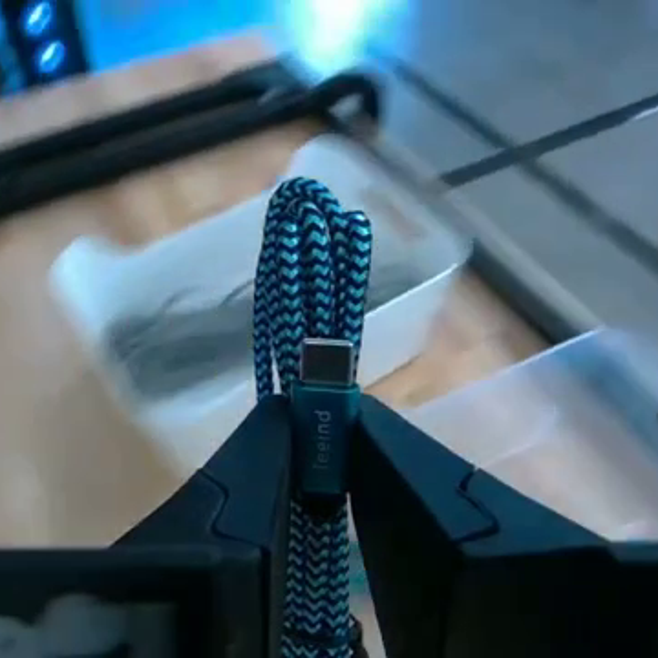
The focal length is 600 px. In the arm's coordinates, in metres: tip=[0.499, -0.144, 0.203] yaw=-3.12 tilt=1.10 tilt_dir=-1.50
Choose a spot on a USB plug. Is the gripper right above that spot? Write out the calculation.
USB plug: at (324, 368)
Spot straight below the gripper: (330, 427)
Gap right in the picture ≈ 0.000 m
Gap up in the picture ≈ -0.001 m
Picture right, in the arm's axes = (cos(yaw), sin(yaw)) = (cos(-3.12), sin(-3.12)) = (-1.000, -0.022)
Picture up, in the arm's axes = (-sin(yaw), cos(yaw)) = (0.022, -1.000)
Move = gap right × picture right + gap up × picture up = 0.000 × (-1.000, -0.022) + (-0.001) × (0.022, -1.000) = (0.000, 0.001) m
Goal = tip + move = (0.499, -0.144) + (0.000, 0.001) = (0.499, -0.143) m
Length of the move = √(0.000² + 0.001²) = 0.001 m
Lined up (within 0.02 m)? 0.001 < 0.02, so yes
